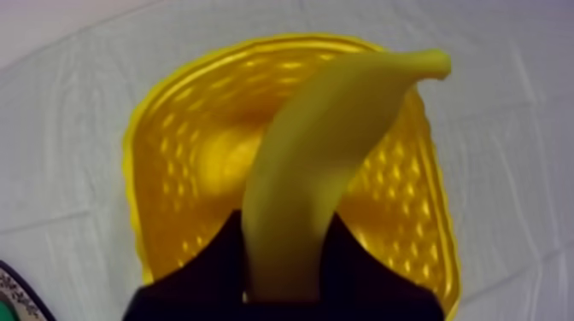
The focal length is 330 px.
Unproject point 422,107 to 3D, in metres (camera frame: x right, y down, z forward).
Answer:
(0.077, -0.033, 0.190)

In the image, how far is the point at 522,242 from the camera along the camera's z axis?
11.19 inches

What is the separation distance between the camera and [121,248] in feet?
0.873

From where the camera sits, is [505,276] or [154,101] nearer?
[154,101]

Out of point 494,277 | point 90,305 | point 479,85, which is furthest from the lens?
point 479,85

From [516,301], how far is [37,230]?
20.18 inches

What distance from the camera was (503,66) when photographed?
0.306 meters

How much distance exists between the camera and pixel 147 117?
0.569ft

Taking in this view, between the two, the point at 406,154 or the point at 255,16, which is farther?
the point at 255,16

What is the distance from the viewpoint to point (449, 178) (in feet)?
0.944

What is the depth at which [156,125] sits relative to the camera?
0.598 ft

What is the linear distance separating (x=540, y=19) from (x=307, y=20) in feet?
1.030

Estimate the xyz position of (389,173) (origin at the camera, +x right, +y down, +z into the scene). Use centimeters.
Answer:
(5.8, 0.7, 20.1)

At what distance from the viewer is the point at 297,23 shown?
298 mm

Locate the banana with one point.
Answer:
(325, 145)

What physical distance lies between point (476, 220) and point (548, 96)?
187 mm

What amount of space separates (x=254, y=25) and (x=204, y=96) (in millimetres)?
133

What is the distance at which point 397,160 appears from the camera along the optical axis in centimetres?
19.8
